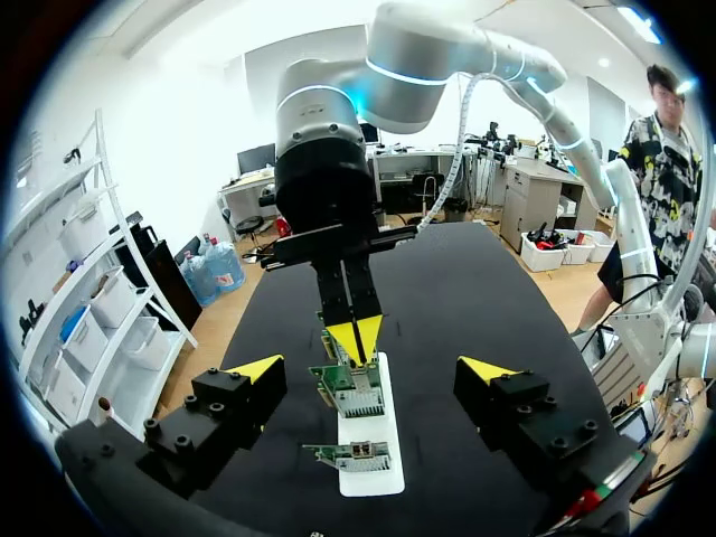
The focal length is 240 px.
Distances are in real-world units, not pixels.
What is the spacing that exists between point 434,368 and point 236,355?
36.8cm

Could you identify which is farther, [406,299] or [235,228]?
[235,228]

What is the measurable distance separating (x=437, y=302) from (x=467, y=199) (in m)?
2.481

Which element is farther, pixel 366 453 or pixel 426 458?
pixel 426 458

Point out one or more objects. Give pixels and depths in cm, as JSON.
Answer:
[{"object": "cards", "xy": [356, 393], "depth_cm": 22.2}]

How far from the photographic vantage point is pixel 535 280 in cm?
151.2

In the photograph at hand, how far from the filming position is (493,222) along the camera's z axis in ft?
7.797

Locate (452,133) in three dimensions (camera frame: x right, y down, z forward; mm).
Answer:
(1053, -1762, 2458)

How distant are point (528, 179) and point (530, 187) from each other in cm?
6.6

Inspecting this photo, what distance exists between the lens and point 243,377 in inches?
2.84

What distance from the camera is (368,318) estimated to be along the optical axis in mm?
183

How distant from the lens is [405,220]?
8.479 ft

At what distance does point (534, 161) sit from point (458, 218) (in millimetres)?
1207

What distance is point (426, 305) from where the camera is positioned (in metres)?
0.457

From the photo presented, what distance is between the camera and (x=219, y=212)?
2351 mm

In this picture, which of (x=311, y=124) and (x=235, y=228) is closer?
(x=311, y=124)

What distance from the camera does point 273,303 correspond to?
508 millimetres

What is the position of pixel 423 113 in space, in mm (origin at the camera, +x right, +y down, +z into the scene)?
(61, -180, 215)
